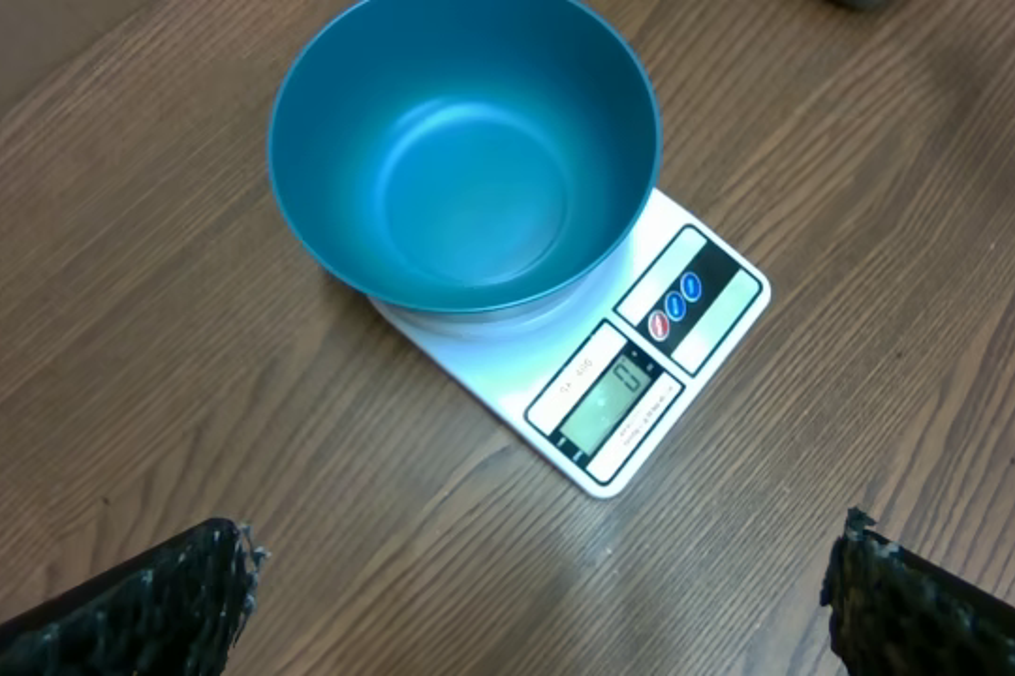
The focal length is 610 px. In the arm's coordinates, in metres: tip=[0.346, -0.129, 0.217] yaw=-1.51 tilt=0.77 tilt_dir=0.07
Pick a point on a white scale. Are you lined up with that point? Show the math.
White scale: pixel (591, 363)
Where the gripper would land, going straight down: (546, 542)
Error right in the picture: about 0.021 m
Error up in the picture: about 0.088 m
Picture right, in the arm's axes = (cos(yaw), sin(yaw)) = (cos(-1.51), sin(-1.51)) = (0.061, -0.998)
Picture up, in the arm's axes = (-sin(yaw), cos(yaw)) = (0.998, 0.061)
Move = error right * picture right + error up * picture up = 0.021 * (0.061, -0.998) + 0.088 * (0.998, 0.061) = (0.089, -0.016) m
Goal = tip + move = (0.346, -0.129) + (0.089, -0.016) = (0.435, -0.145) m
Distance to move = sqrt(0.089^2 + (-0.016)^2) = 0.090 m
Lined up (within 0.02 m)? 0.090 >= 0.02, so no
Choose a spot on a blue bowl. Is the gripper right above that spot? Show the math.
Blue bowl: pixel (465, 134)
Where the gripper would land, going straight down: (546, 542)
Error right in the picture: about -0.045 m
Error up in the picture: about 0.207 m
Picture right, in the arm's axes = (cos(yaw), sin(yaw)) = (cos(-1.51), sin(-1.51)) = (0.061, -0.998)
Picture up, in the arm's axes = (-sin(yaw), cos(yaw)) = (0.998, 0.061)
Move = error right * picture right + error up * picture up = -0.045 * (0.061, -0.998) + 0.207 * (0.998, 0.061) = (0.204, 0.058) m
Goal = tip + move = (0.346, -0.129) + (0.204, 0.058) = (0.550, -0.071) m
Distance to move = sqrt(0.204^2 + 0.058^2) = 0.212 m
Lined up (within 0.02 m)? 0.212 >= 0.02, so no
